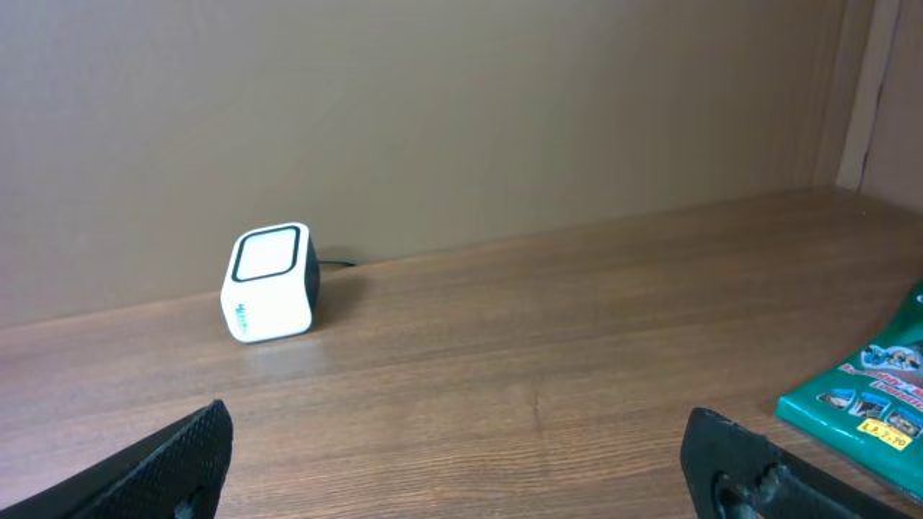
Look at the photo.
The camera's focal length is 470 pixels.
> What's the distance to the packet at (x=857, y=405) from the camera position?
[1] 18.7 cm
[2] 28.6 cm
[2]
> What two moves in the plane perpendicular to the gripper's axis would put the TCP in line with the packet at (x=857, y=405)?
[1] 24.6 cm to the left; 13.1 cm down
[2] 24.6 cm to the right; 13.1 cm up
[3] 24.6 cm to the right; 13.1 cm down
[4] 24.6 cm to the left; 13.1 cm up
[3]
